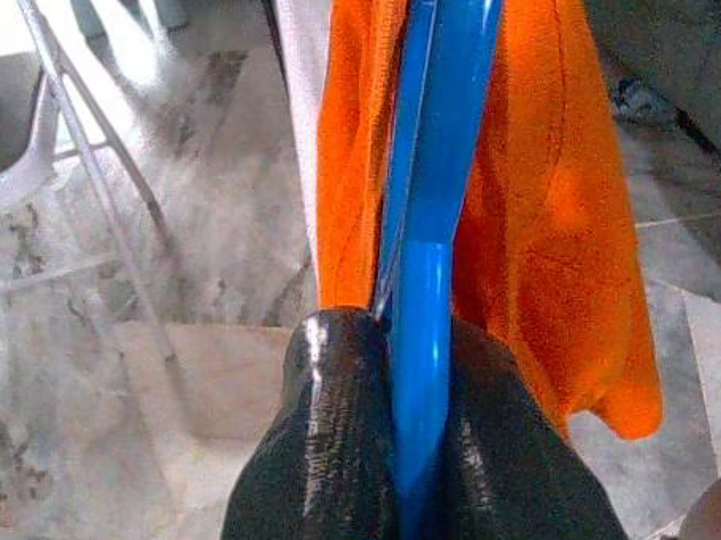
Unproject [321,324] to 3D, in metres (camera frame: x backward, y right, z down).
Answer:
(-0.082, -0.005, 0.007)

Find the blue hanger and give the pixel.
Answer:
(437, 208)

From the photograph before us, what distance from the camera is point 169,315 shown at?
111.4cm

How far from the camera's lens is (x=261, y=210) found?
4.178 feet

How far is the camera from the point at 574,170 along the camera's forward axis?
0.13 meters

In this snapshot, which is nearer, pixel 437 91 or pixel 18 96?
pixel 437 91

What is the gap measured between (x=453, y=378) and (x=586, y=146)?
0.07 meters

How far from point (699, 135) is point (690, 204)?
0.18 metres

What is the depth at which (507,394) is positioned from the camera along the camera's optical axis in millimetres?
71

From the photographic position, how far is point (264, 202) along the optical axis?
4.232 ft

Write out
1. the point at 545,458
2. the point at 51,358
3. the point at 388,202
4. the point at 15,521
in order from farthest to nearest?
the point at 51,358, the point at 15,521, the point at 388,202, the point at 545,458

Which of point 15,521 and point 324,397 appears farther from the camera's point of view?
point 15,521

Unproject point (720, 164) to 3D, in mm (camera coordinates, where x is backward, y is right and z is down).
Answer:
(-1184, 648, -189)

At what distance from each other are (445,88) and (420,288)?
0.83 inches

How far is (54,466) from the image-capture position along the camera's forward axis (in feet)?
3.09

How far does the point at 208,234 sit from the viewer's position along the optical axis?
1242 mm

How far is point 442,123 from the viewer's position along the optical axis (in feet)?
0.23

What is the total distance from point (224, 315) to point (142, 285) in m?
0.15
